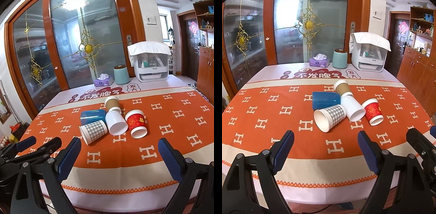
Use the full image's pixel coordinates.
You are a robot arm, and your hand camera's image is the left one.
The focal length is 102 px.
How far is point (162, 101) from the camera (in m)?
0.489
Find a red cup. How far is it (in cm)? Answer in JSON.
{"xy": [136, 123], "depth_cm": 32.2}
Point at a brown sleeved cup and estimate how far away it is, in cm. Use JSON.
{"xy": [112, 103], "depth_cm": 44.1}
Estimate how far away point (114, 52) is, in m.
0.783
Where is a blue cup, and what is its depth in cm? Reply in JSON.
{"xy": [92, 116], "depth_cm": 39.5}
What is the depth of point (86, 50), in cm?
74.4
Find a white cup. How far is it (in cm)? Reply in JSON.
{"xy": [116, 123], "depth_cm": 33.7}
